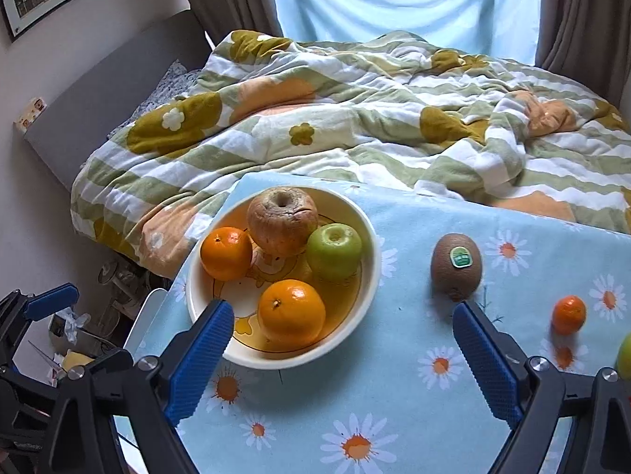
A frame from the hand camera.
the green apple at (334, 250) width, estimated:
4.9 cm.
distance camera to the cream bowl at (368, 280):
24.2 cm.
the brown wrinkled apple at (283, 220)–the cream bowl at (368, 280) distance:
9.1 cm.
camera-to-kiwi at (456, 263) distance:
23.3 cm.
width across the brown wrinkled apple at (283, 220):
6.8 cm.
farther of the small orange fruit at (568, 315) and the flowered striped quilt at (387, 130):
The flowered striped quilt.
